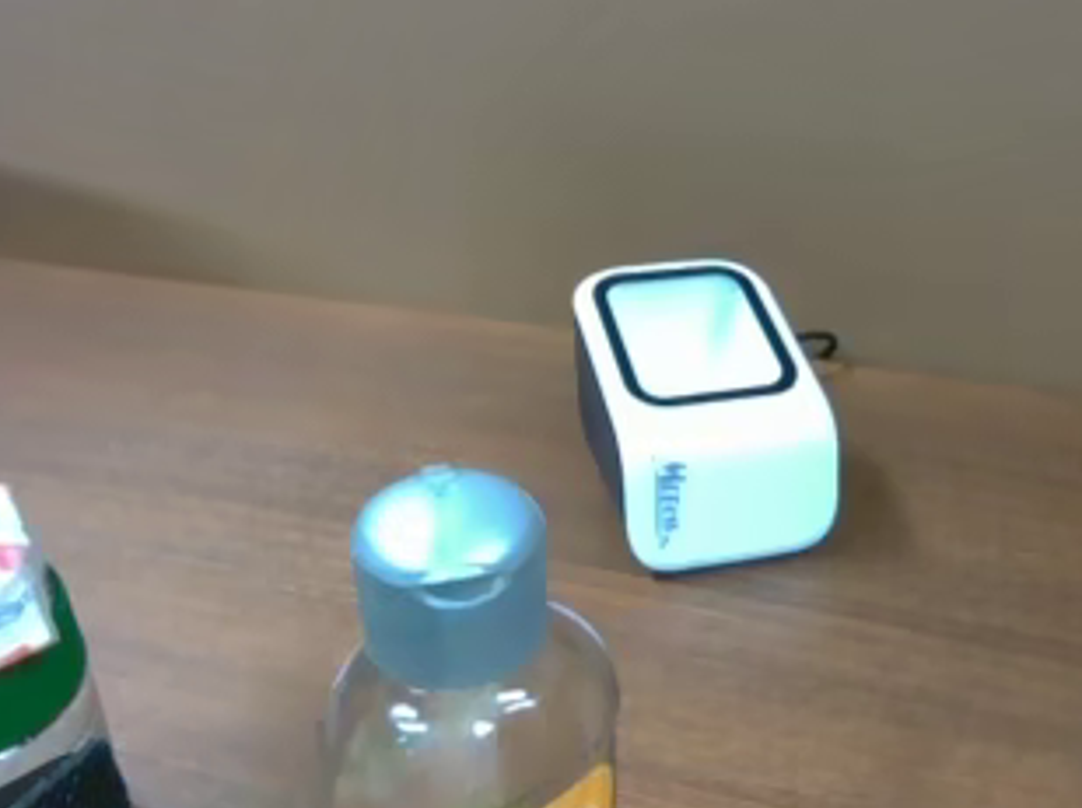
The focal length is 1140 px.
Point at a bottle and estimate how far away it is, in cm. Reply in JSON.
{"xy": [470, 788], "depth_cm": 18.5}
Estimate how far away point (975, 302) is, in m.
0.606
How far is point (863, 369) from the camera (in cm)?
63.2
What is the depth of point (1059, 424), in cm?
57.7
